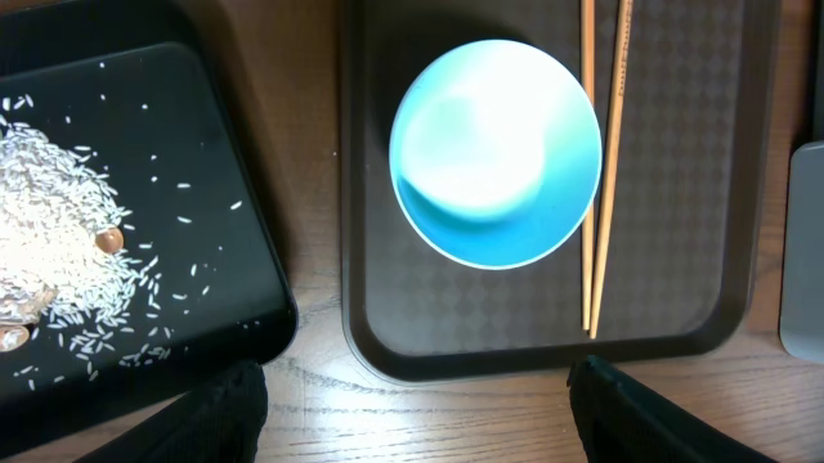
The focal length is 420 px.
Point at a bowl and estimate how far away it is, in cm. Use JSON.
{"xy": [496, 135], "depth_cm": 26.4}
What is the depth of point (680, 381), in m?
0.32
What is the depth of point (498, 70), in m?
0.23
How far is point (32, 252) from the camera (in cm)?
21.3
